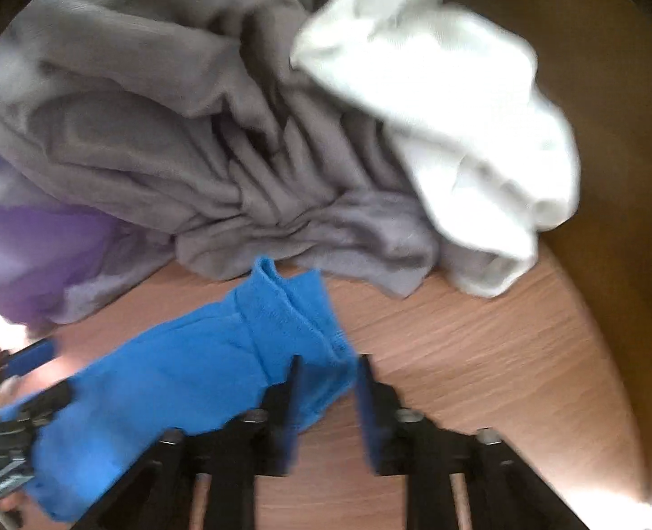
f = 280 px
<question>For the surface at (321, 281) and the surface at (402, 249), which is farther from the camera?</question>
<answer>Farther: the surface at (321, 281)</answer>
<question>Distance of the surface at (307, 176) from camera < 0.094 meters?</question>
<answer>no</answer>
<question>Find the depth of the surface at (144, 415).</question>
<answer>Approximately 0.159 meters.</answer>
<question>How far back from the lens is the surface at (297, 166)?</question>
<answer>0.154 meters, roughly.</answer>
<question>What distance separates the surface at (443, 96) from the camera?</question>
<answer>It's 0.096 meters away.</answer>
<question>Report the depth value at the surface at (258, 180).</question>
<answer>0.169 meters.</answer>
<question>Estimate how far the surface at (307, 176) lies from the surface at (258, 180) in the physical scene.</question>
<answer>Around 0.034 meters.</answer>
